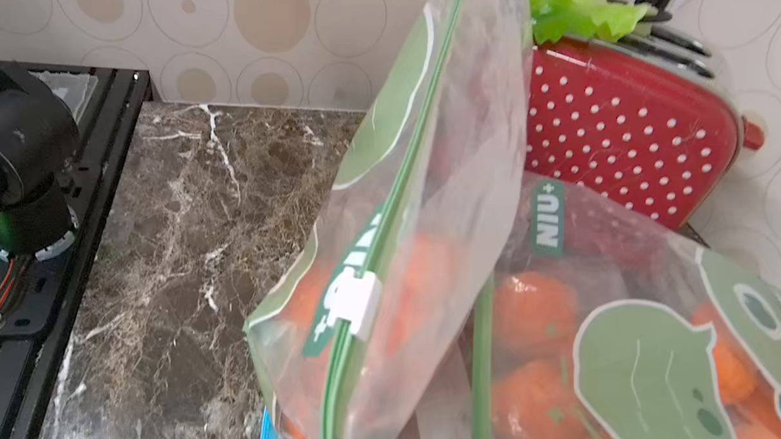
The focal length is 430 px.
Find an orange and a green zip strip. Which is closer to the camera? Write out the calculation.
Orange: at (539, 427), depth ≈ 28.4 cm
Green zip strip: at (483, 370), depth ≈ 31.5 cm
Compare the depths: 28.4 < 31.5
Answer: orange
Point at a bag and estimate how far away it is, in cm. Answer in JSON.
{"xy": [664, 397], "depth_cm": 29.0}
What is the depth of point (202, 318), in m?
0.382
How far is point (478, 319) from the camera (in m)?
0.342
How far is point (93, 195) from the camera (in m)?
0.451
